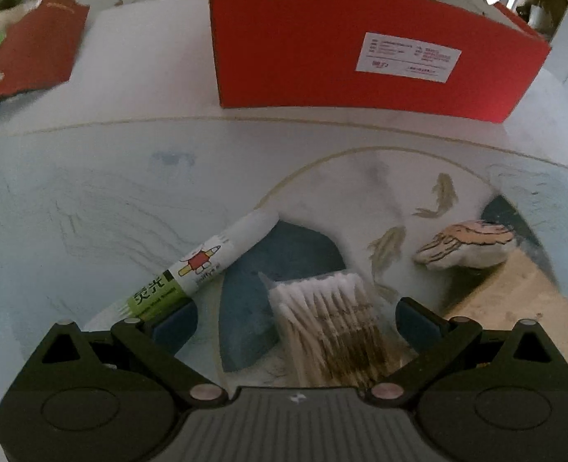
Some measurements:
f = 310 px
viewer distance to the point at [517, 81] (meters) ... 0.193
lens-to-point at [47, 180] distance (meters) ... 0.194
deeper of the point at [68, 67] and the point at [287, 225] ... point at [68, 67]
the point at [215, 229] or the point at [517, 121] farther away ... point at [517, 121]
the point at [517, 121]–the point at [47, 180] distance (meters) ... 0.463
lens-to-point at [236, 72] distance (meters) ... 0.198
range the point at [215, 229] to the point at [68, 67] (meters) ... 0.311
